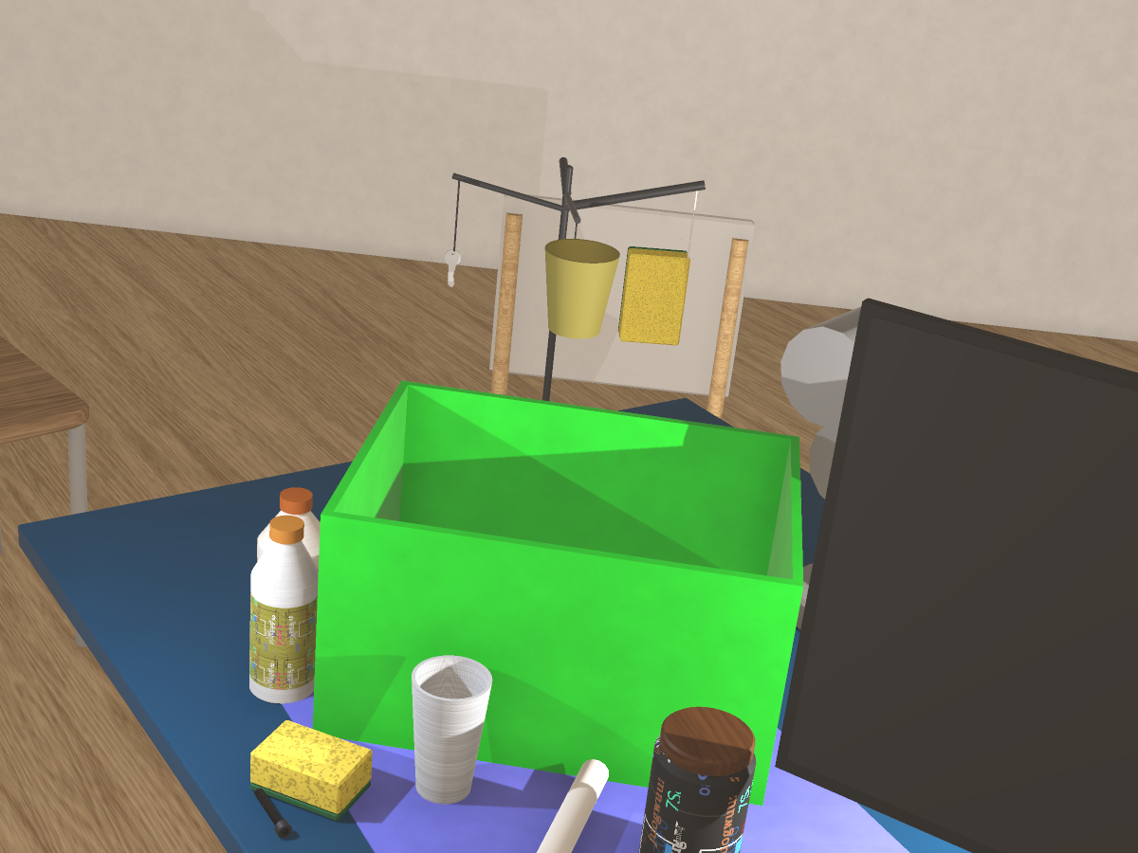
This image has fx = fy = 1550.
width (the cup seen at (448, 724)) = 0.06 meters.
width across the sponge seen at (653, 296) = 0.07 meters.
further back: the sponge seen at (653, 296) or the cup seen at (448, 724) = The sponge.
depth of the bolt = 1.25 meters.
